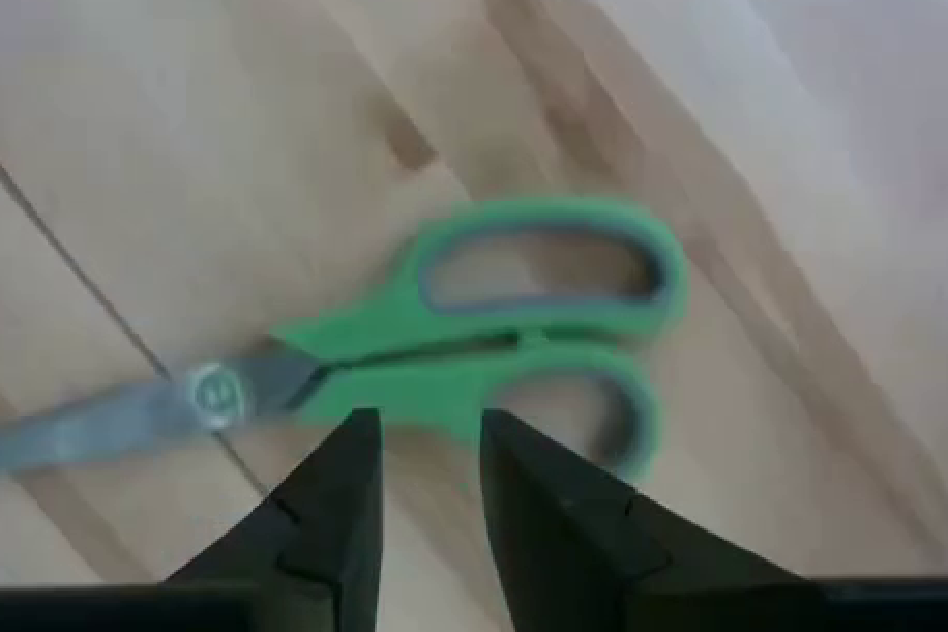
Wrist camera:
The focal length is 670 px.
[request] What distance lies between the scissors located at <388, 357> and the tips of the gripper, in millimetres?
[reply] 61 millimetres
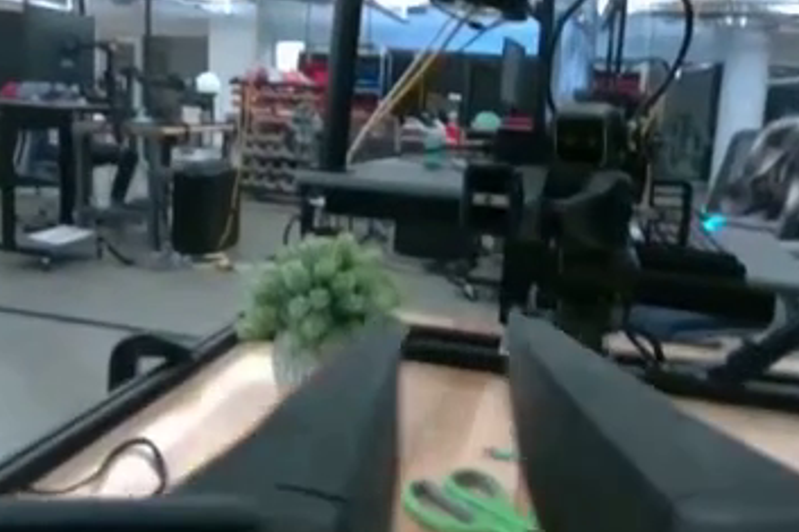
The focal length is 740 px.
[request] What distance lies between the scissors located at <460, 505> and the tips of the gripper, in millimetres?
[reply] 428 millimetres
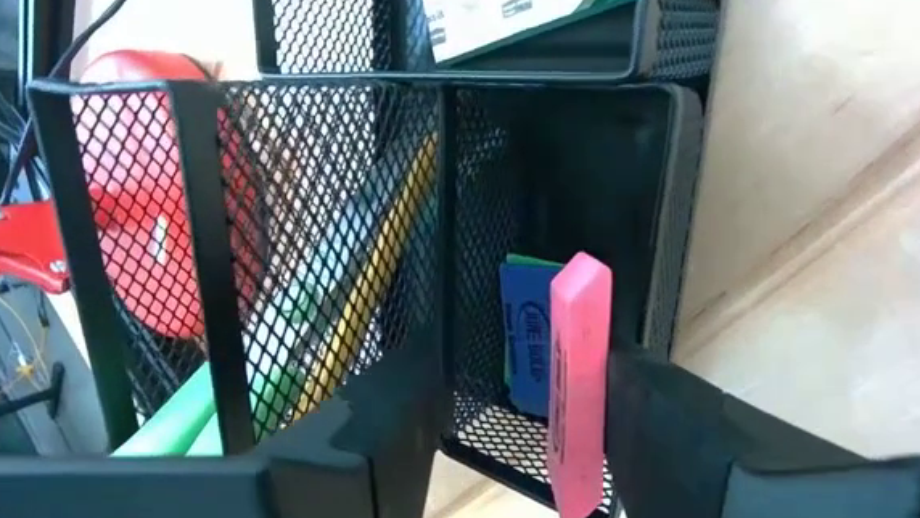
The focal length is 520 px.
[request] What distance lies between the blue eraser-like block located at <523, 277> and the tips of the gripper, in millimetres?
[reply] 46 millimetres
